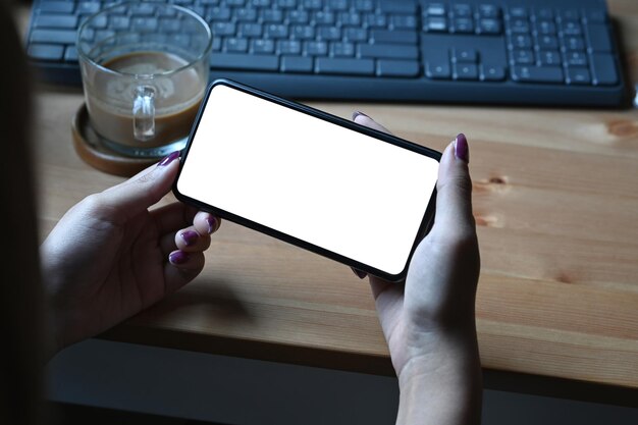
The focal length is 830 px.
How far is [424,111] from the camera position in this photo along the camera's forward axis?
78 centimetres

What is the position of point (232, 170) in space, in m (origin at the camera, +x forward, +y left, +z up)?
(0.63, 0.07, 0.03)

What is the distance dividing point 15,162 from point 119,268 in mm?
369

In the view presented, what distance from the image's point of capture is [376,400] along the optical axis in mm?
757

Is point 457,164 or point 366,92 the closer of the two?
point 457,164

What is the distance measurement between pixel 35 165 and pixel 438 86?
526 millimetres

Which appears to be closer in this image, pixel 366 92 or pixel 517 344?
pixel 517 344

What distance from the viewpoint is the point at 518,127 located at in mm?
773

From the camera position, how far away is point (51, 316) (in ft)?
1.96

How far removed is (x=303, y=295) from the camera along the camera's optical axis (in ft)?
2.14

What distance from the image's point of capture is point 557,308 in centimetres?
65

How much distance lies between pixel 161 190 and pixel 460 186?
8.7 inches

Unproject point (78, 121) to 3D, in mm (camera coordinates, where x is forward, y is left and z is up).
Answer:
(748, 217, 82)

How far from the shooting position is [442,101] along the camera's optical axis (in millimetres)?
784

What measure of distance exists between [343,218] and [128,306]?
18 cm

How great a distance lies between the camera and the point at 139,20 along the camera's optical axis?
0.78 m

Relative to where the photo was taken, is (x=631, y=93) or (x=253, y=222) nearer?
(x=253, y=222)

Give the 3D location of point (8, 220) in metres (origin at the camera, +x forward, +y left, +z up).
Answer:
(0.29, 0.11, 0.00)

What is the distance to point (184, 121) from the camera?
2.35 ft

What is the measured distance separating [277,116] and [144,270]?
0.52 feet

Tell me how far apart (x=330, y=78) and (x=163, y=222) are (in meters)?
0.21
